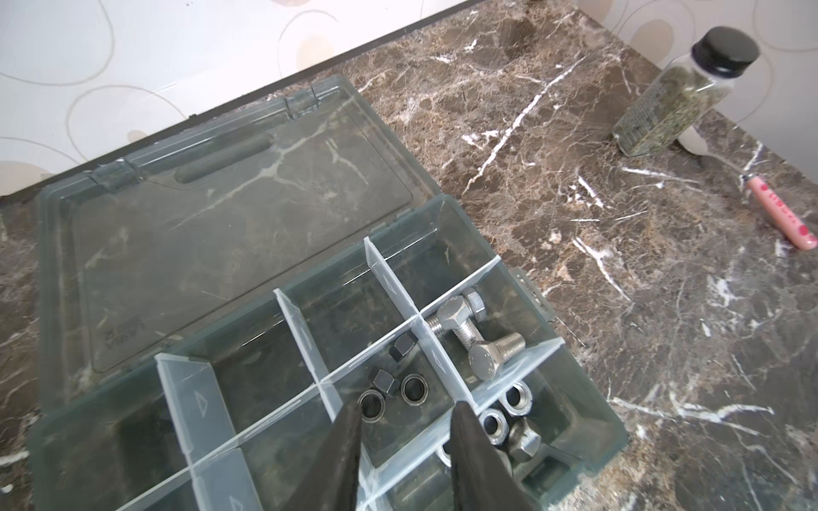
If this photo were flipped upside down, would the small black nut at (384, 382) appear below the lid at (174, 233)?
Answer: no
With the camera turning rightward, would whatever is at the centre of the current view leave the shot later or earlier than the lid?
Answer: later
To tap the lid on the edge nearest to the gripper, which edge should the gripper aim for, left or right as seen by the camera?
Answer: right
